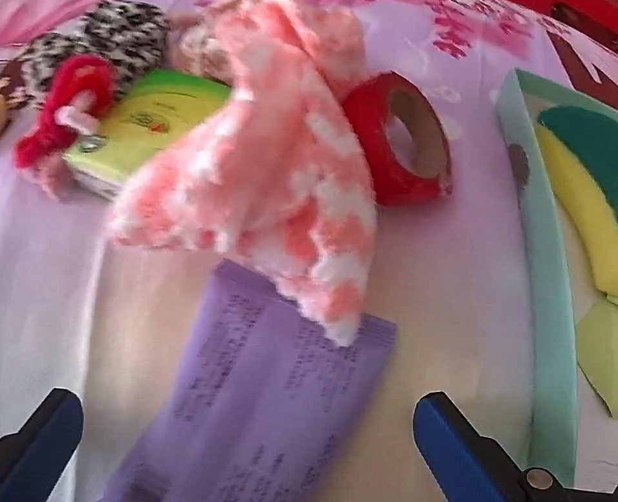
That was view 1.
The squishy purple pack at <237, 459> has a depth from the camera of 0.091 m.
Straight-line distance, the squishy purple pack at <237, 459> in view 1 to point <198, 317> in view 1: 0.045 m.
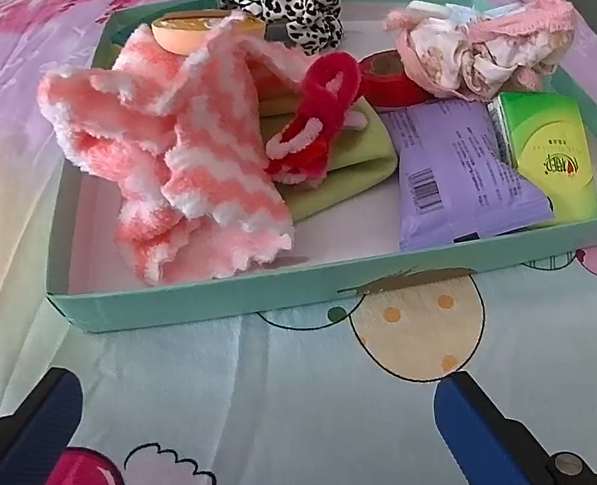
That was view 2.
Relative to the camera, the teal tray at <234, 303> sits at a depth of 0.147 m.
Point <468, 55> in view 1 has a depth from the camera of 0.232 m.
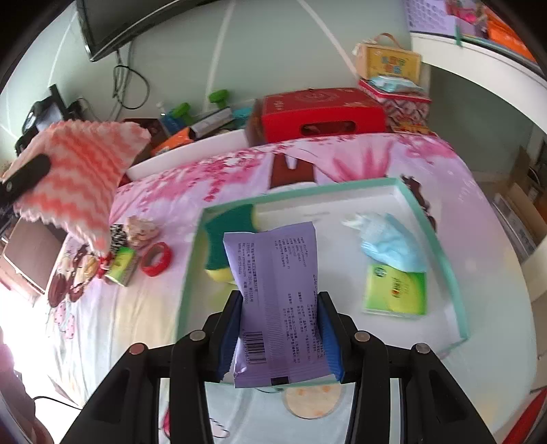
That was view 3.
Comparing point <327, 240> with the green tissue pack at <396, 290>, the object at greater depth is point <327, 240>.
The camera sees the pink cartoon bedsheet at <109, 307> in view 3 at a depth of 0.252 m.
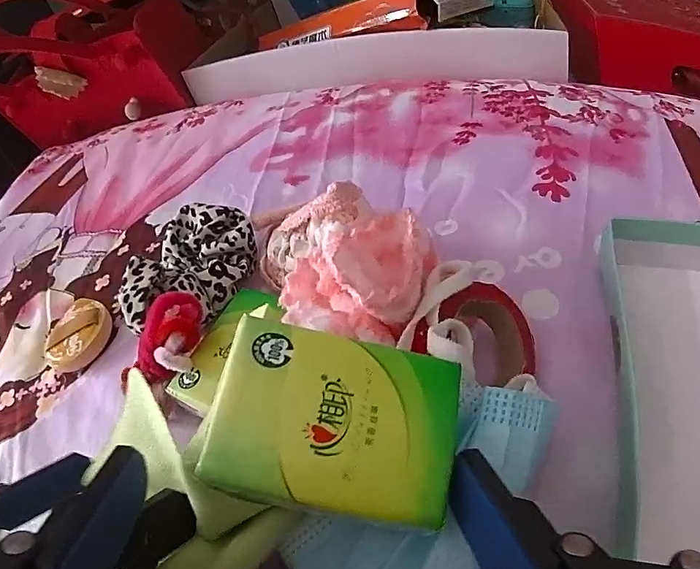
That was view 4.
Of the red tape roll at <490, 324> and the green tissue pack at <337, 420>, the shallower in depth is the green tissue pack.
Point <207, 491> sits 0.106 m from the camera.
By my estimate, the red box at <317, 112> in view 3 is 0.454 m from the camera.
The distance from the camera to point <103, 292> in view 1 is 0.127 m.
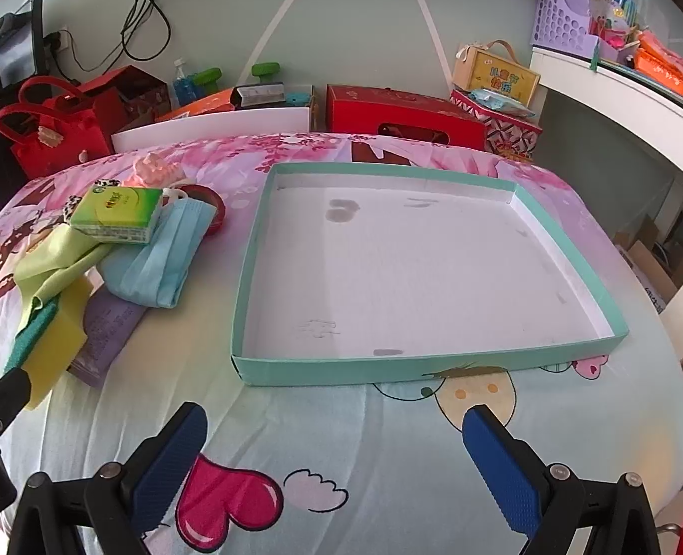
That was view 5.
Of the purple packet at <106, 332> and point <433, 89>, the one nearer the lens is the purple packet at <106, 332>.
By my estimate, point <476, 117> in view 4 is 0.316 m from the camera.
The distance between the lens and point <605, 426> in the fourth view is 0.155 m.
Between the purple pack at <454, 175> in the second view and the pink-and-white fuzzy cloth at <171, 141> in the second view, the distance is 0.105 m.
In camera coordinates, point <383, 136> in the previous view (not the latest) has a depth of 0.319 m.
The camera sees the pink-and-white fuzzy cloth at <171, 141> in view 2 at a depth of 0.134 m.
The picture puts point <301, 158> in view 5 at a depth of 0.392 m.
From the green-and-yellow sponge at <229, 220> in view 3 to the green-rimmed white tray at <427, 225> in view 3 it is 0.247 m.
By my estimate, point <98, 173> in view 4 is 0.390 m from the camera.
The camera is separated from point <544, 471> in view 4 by 0.150 m.
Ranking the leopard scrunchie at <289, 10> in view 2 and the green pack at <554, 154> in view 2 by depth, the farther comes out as the leopard scrunchie.
